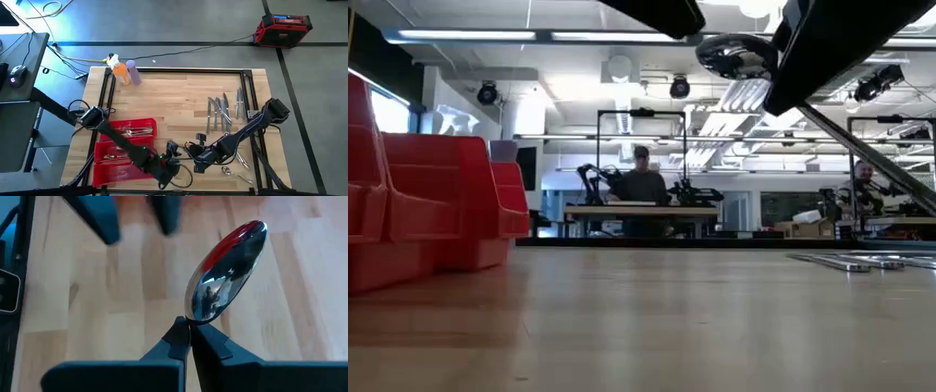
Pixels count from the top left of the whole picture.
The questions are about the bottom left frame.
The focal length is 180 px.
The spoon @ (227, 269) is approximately 2 centimeters in width.
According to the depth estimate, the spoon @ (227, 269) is 8 centimeters from the camera.
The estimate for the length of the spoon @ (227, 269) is 6 centimeters.
